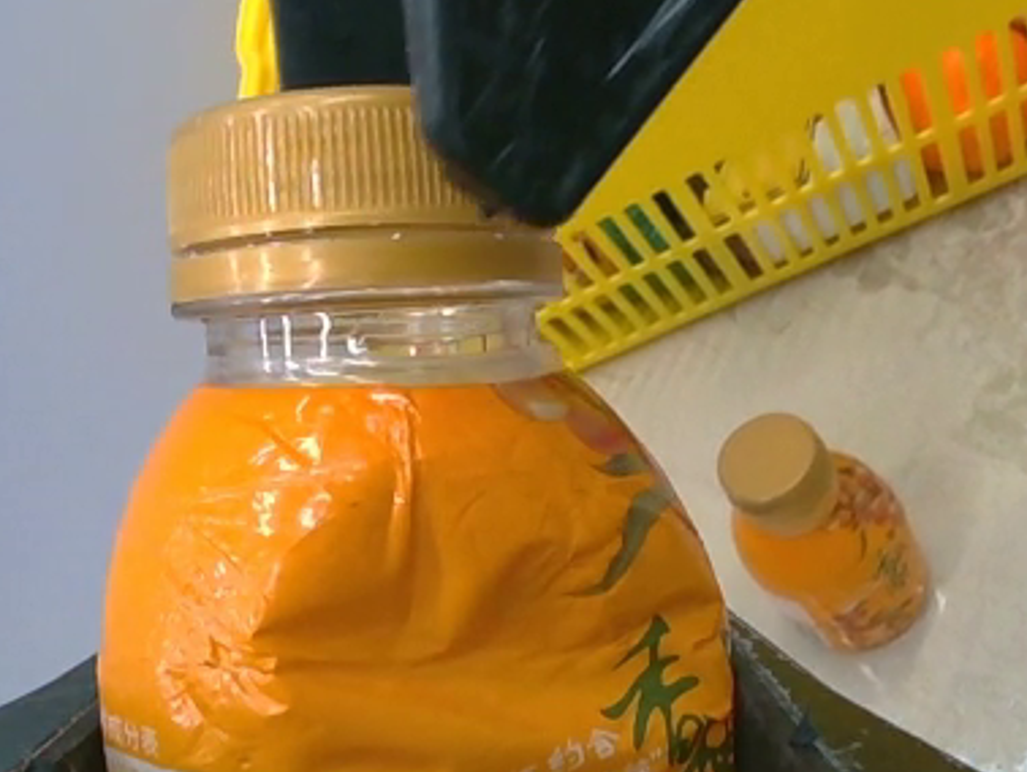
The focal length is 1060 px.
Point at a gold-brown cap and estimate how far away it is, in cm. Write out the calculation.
Position in the image: (308, 191)
Edges: (358, 87), (367, 291)
Size in pixels = sqrt((367 - 358)**2 + (291 - 87)**2) = 204 px
Real size ~ 1.9 cm
Depth = focal length * real size / size in pixels = 1060 * 1.9 / 204 = 9.9 cm
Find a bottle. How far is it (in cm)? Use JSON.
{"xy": [417, 680], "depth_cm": 9.1}
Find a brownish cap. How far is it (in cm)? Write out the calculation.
Position in the image: (778, 471)
Edges: (730, 439), (831, 502)
Size in pixels = sqrt((831 - 730)**2 + (502 - 439)**2) = 119 px
Real size ~ 4.4 cm
Depth = focal length * real size / size in pixels = 1060 * 4.4 / 119 = 39.2 cm
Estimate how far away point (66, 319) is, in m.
0.603
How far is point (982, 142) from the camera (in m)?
0.504
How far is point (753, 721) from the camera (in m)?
0.108
